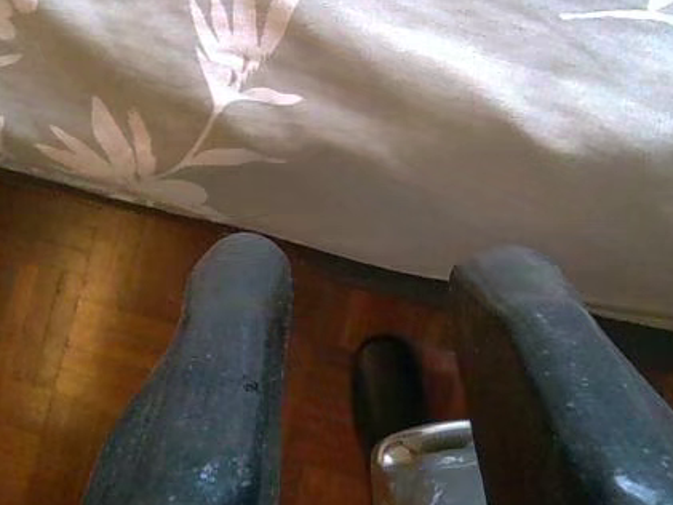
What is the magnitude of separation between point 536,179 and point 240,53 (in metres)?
0.123

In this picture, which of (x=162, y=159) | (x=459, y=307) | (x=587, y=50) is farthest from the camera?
(x=162, y=159)

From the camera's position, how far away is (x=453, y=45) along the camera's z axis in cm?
23.6

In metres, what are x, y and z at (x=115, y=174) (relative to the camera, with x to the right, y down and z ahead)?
(-0.100, -0.035, 0.290)

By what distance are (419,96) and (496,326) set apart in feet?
0.565

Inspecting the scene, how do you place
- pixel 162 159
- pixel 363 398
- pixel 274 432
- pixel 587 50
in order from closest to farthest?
pixel 274 432 → pixel 587 50 → pixel 162 159 → pixel 363 398

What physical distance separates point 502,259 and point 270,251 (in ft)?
0.112

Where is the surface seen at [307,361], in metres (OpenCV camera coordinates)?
(-0.031, 0.116, 0.688)

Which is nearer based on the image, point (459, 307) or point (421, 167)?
point (459, 307)

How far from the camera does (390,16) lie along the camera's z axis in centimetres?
23.7

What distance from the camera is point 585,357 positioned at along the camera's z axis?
2.72 inches

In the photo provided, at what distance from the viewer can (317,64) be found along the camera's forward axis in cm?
24.3

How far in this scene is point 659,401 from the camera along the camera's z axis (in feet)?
0.217

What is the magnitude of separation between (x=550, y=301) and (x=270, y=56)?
0.191 m

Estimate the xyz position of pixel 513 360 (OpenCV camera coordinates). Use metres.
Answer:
(0.020, 0.012, 0.075)

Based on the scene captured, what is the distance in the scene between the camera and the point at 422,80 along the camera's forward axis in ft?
0.782

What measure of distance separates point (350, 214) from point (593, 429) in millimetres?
234

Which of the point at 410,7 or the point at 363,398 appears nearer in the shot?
the point at 410,7

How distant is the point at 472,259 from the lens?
10.0 cm

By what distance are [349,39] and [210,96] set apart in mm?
59

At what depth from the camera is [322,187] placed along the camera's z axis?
0.276 meters

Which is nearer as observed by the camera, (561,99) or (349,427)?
(561,99)

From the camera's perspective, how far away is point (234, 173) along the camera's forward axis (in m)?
0.277
